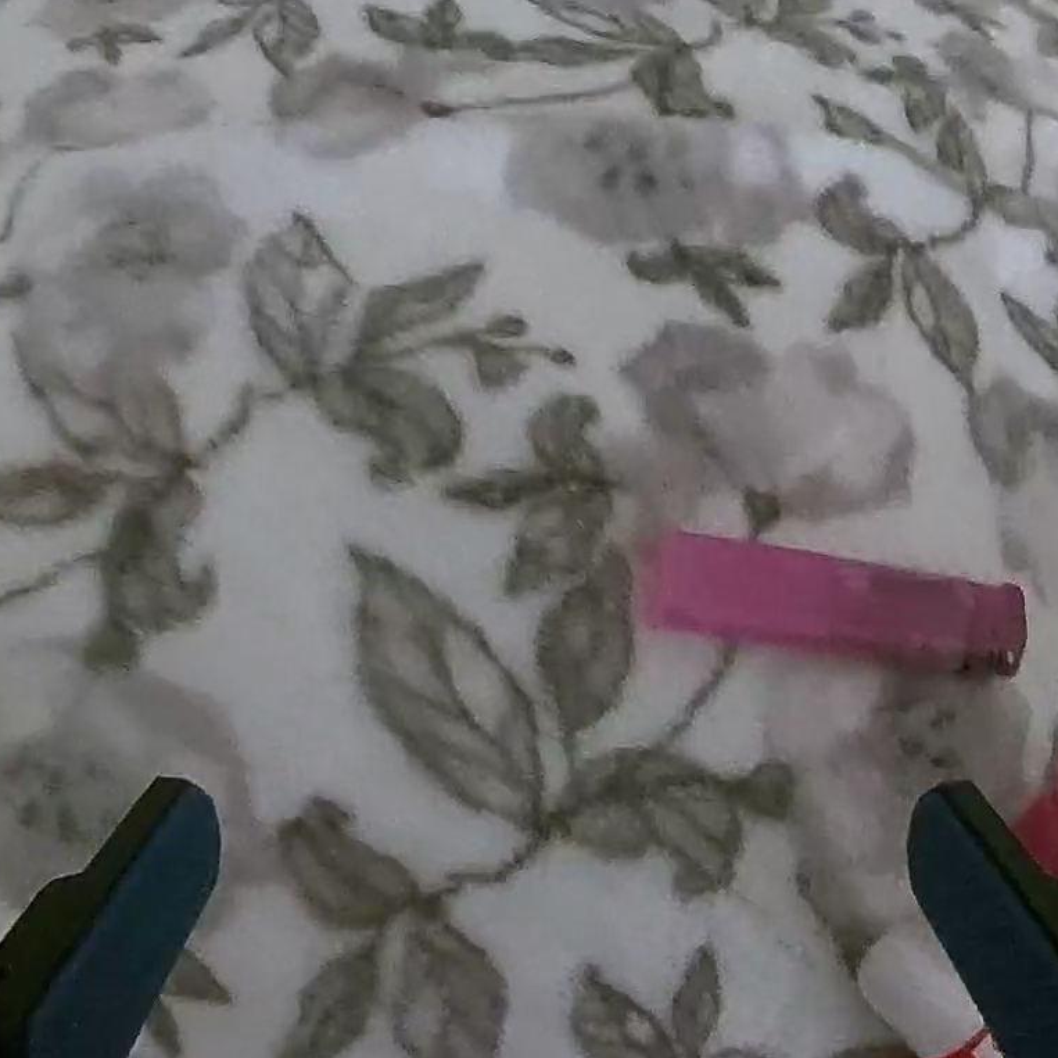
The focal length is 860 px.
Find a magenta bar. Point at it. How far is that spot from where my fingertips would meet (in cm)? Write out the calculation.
Where the fingertips would meet: pixel (557, 773), depth ≈ 13.1 cm
Magenta bar: pixel (718, 588), depth ≈ 15.8 cm
Forward = object depth - fingertip depth = 15.8 - 13.1 = 2.7 cm
Right of the fingertips ≈ 3.0 cm
Down from the fingertips ≈ -2.8 cm
Distance = sqrt(forward^2 + right^2 + down^2) = sqrt(2.7^2 + 3.0^2 + (-2.8)^2) = 4.9 cm
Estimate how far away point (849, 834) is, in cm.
15.1
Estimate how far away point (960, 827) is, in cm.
9.5
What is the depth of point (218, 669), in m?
0.153
